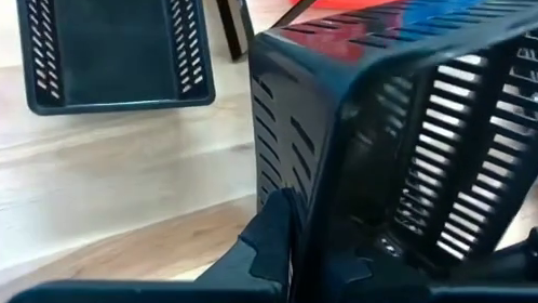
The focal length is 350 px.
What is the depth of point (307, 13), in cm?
30.4
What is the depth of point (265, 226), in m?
0.081
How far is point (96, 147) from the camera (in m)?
0.266
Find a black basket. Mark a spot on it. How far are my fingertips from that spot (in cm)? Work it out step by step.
Where the fingertips would meet: pixel (297, 212), depth ~ 11.0 cm
Black basket: pixel (115, 36), depth ~ 27.8 cm
Ahead = object depth - fingertip depth = 27.8 - 11.0 = 16.8 cm
Right of the fingertips ~ -13.0 cm
Down from the fingertips ~ -11.1 cm
Distance = sqrt(ahead**2 + right**2 + down**2) = sqrt(16.8**2 + (-13.0)**2 + (-11.1)**2) = 24.0 cm
